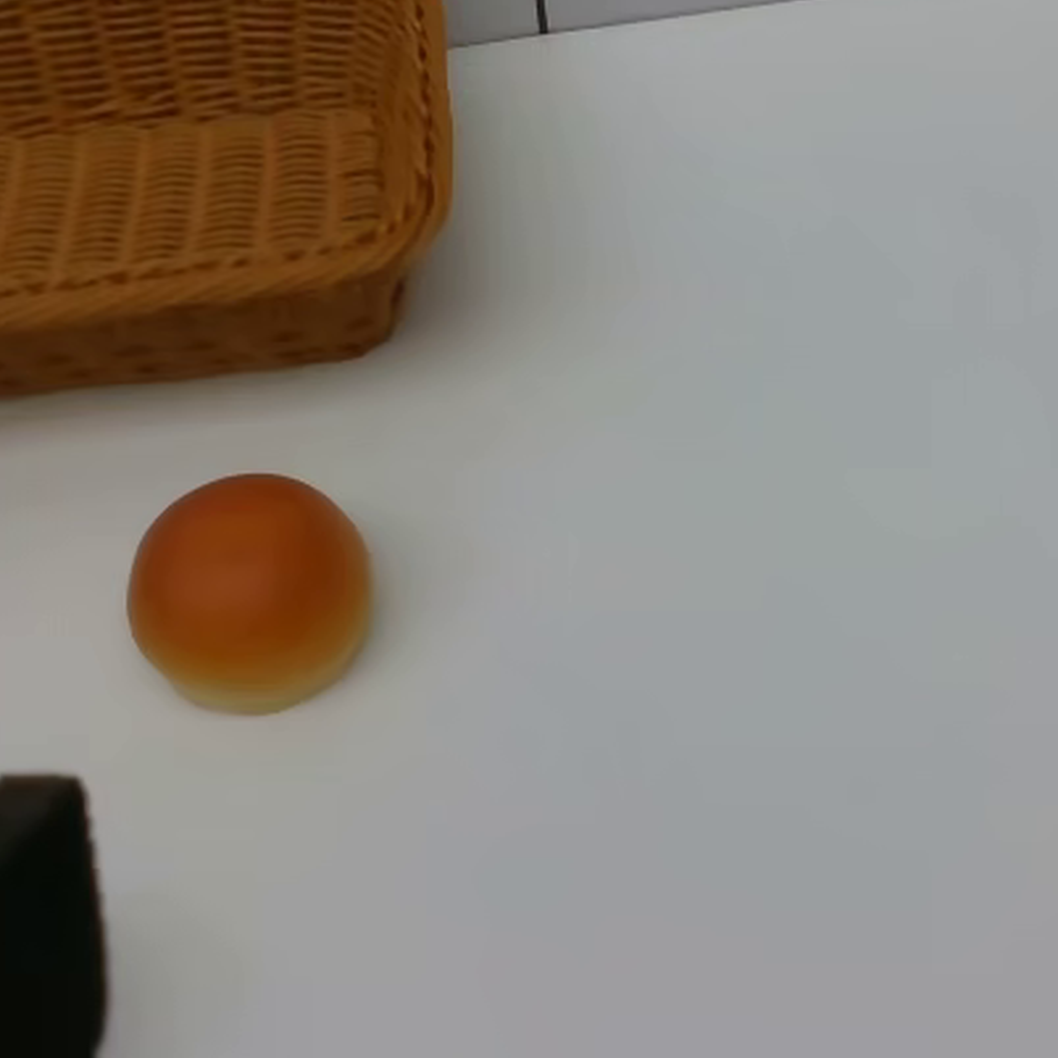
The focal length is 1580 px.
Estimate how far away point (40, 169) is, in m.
0.616
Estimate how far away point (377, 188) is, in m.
0.587
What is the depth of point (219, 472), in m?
0.513
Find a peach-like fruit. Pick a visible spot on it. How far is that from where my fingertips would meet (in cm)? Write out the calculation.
Where the fingertips would meet: pixel (653, 845), depth ~ 12.0 cm
Peach-like fruit: pixel (253, 590), depth ~ 42.2 cm
Forward = object depth - fingertip depth = 42.2 - 12.0 = 30.2 cm
Right of the fingertips ~ -9.4 cm
Down from the fingertips ~ 1.0 cm
Straight-line distance = sqrt(forward**2 + right**2 + down**2) = sqrt(30.2**2 + (-9.4)**2 + 1.0**2) = 31.6 cm
